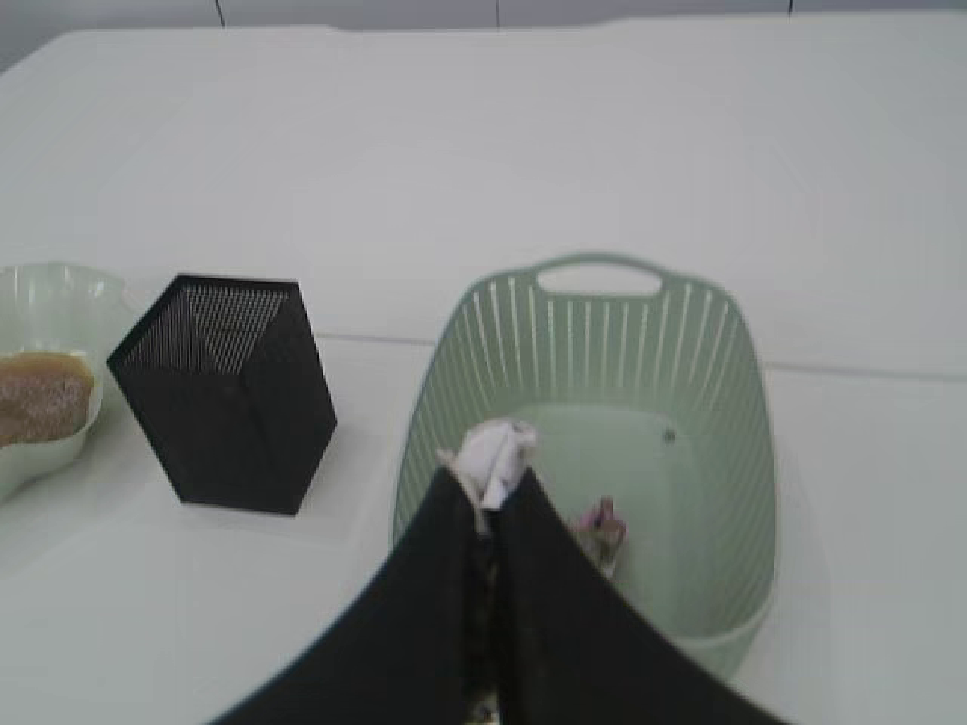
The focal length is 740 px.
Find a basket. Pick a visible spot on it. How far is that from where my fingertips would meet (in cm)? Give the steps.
Where the fingertips would meet: pixel (479, 488), depth: about 12.1 cm
Basket: pixel (639, 385), depth: about 44.4 cm
Forward = object depth - fingertip depth = 44.4 - 12.1 = 32.3 cm
Right of the fingertips: about 9.3 cm
Down from the fingertips: about 0.6 cm
Distance = sqrt(forward^2 + right^2 + down^2) = sqrt(32.3^2 + 9.3^2 + 0.6^2) = 33.6 cm
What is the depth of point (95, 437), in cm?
47.7
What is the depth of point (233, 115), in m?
0.826
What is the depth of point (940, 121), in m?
0.676
